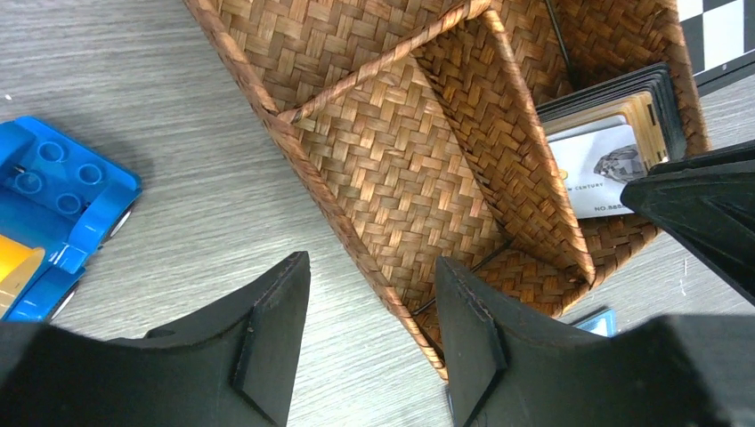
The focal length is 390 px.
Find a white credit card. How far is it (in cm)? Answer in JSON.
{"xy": [596, 156], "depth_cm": 20.3}
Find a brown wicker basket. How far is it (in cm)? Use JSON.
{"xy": [394, 88], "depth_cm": 22.3}
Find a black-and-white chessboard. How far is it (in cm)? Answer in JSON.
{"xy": [717, 20], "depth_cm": 24.3}
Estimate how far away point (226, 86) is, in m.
0.197
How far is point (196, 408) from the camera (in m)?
0.059
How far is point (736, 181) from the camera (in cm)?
14.6
